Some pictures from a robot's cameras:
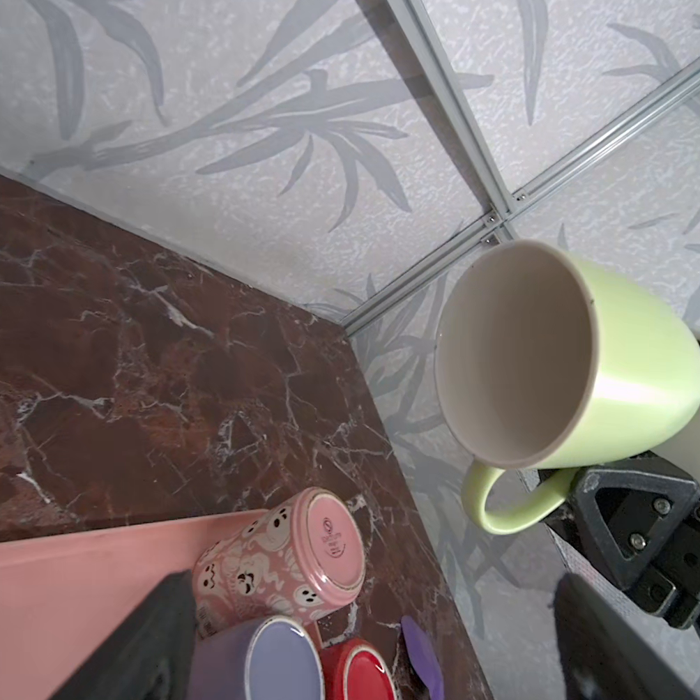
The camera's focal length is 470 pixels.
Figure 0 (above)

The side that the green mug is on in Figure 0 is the right.
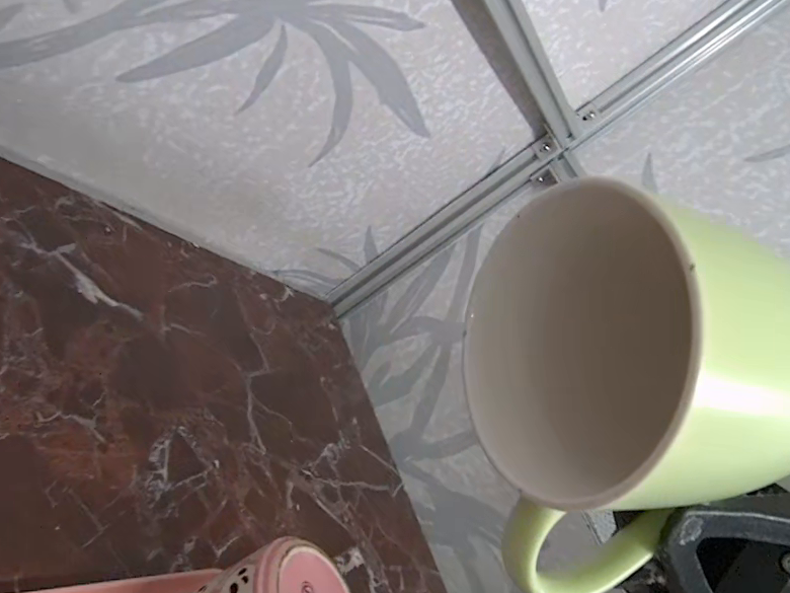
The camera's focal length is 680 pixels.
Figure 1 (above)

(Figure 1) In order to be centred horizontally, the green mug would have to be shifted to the left.
